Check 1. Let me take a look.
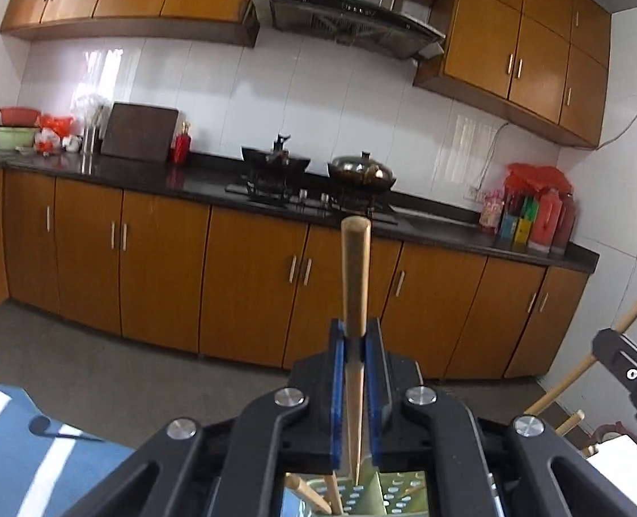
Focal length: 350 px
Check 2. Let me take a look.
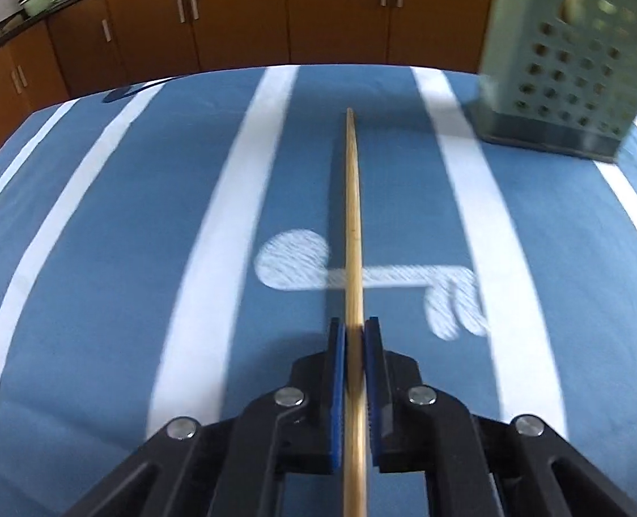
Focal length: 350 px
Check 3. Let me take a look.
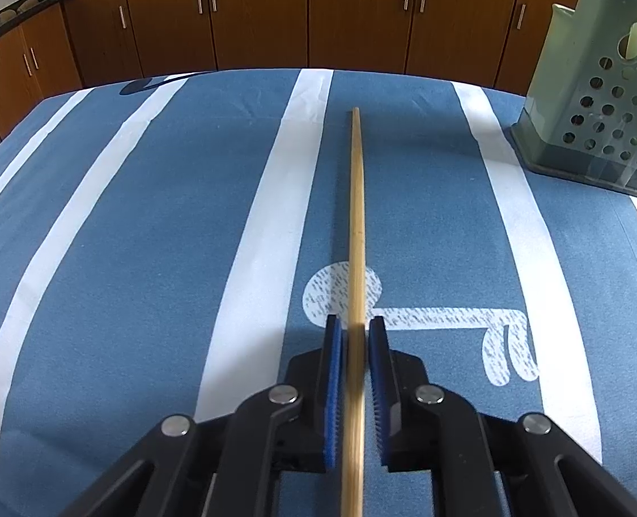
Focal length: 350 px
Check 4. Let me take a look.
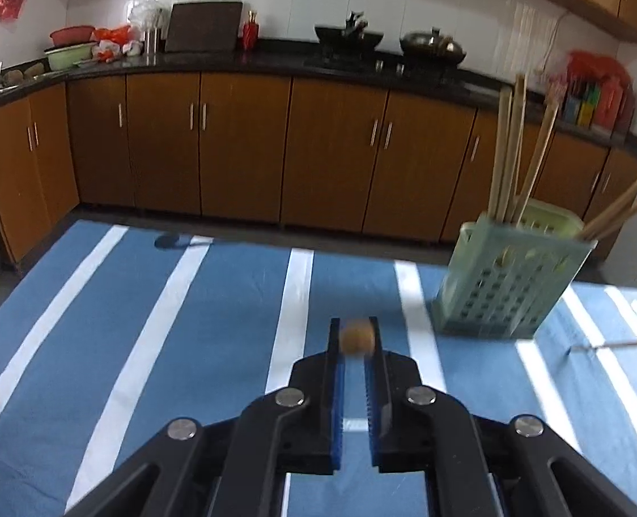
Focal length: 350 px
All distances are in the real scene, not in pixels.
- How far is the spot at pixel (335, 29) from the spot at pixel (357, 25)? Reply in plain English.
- 10.9 cm or so.
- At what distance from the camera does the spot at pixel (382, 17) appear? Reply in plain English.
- Looks like 146.1 cm.
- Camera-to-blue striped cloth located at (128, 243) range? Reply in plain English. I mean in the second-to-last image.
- 15.8 cm.
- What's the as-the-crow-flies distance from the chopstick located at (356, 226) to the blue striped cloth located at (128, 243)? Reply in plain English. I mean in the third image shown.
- roughly 11.4 cm
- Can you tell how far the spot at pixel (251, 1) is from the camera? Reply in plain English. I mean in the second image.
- Around 98.5 cm.
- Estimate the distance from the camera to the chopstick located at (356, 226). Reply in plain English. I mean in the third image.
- The camera is 15.2 cm from the chopstick located at (356, 226).
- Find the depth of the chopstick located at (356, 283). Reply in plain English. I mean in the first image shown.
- Its depth is about 9.8 cm.
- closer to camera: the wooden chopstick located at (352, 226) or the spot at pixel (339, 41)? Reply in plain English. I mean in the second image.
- The wooden chopstick located at (352, 226), it seems.
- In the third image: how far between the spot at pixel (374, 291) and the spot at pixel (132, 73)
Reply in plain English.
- My estimate is 161.2 cm.
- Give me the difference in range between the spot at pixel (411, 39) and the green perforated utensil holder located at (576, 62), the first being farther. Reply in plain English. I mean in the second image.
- Something like 93.4 cm.
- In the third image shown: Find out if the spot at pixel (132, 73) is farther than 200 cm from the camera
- No
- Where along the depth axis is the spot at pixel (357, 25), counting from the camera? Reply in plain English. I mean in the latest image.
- The camera is 114.8 cm from the spot at pixel (357, 25).
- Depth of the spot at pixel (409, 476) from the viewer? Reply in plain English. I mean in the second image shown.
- I'd say 9.7 cm.
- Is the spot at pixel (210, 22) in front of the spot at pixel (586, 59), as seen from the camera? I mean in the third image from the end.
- No
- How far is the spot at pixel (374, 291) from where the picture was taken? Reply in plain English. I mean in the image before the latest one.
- About 14.1 cm from the camera.
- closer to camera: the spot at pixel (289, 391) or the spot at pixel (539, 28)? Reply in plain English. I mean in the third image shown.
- The spot at pixel (289, 391) is nearer the lens.
